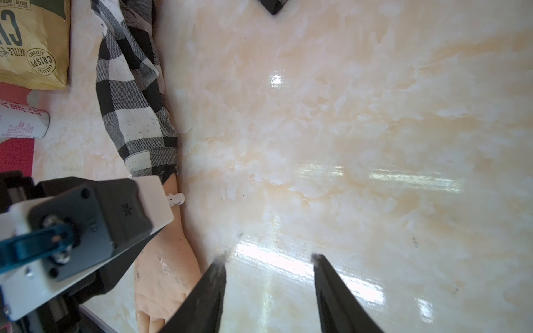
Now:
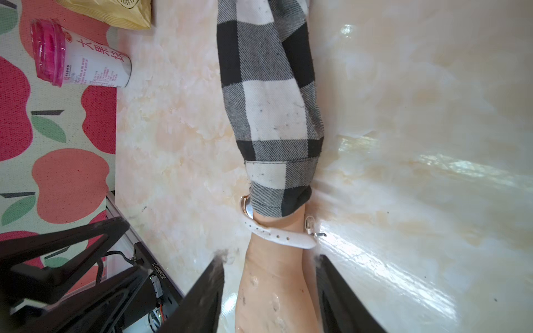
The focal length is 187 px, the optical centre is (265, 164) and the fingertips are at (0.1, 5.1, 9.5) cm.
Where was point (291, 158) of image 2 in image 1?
[152, 147]
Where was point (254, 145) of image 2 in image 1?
[127, 145]
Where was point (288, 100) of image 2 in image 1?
[147, 117]
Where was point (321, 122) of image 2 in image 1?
[171, 128]
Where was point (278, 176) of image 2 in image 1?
[145, 159]
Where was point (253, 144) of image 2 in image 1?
[126, 145]
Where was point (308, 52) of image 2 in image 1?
[160, 93]
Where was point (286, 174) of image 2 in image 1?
[151, 157]
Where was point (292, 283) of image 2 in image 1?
[170, 234]
